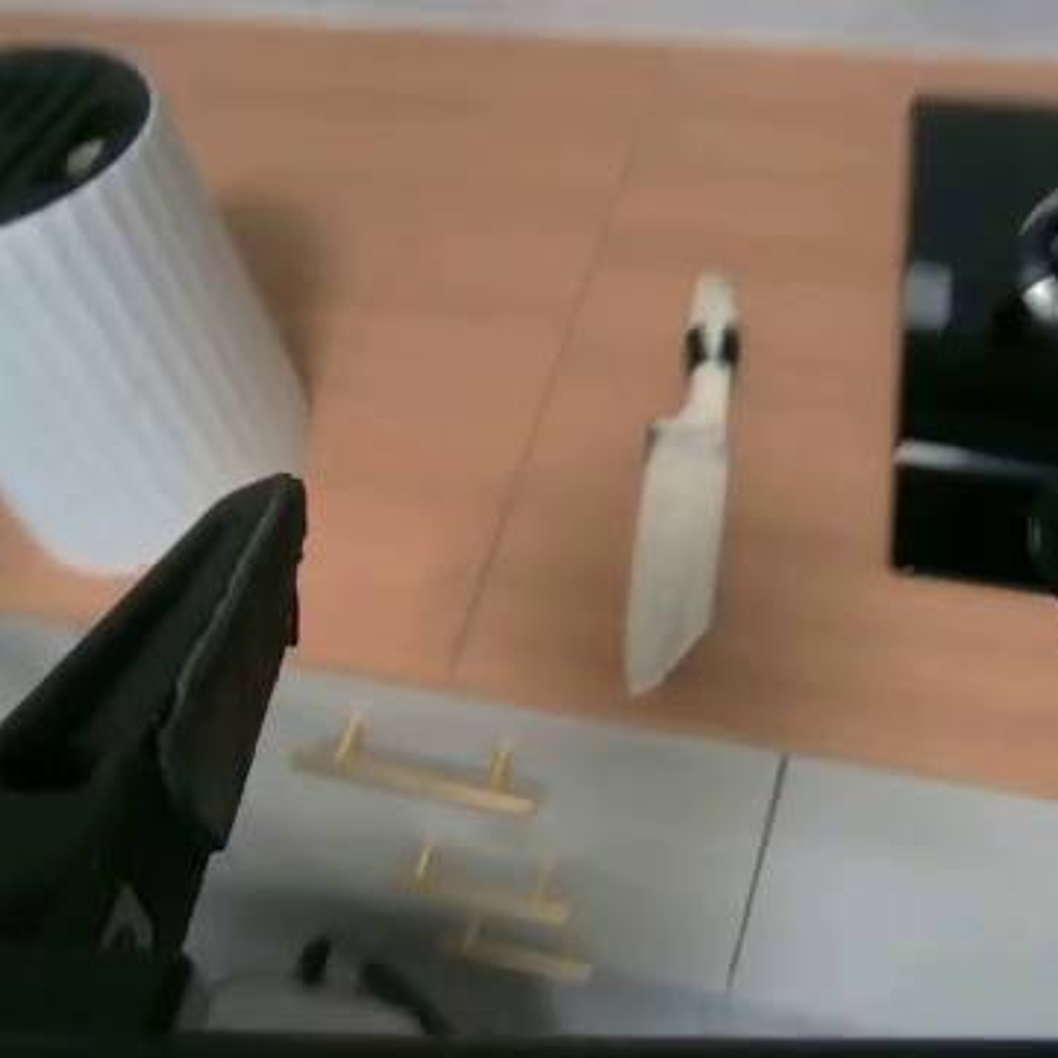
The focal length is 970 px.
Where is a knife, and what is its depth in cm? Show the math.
Location: (671, 574)
Edges: (645, 480), (727, 491)
Apparent size = √((727 − 645)² + (491 − 480)²) = 83 px
True size ≈ 4.1 cm
Distance from the camera = focal length × true size / apparent size = 970 × 4.1 / 83 = 47.9 cm
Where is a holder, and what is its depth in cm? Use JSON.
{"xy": [39, 295], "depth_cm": 36.4}
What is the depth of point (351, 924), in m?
1.144
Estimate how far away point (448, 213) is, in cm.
63.2
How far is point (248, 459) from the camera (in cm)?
48.8
